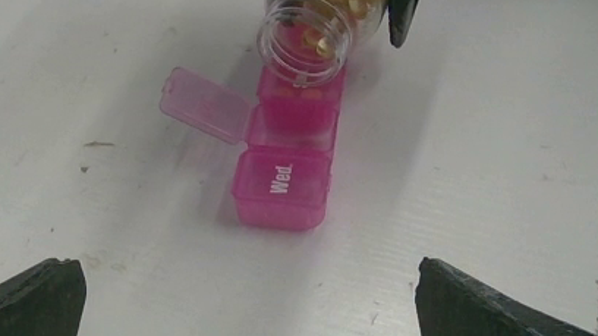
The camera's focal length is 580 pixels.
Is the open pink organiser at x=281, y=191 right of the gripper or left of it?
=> right
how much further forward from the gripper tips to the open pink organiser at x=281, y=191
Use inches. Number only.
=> 2.9
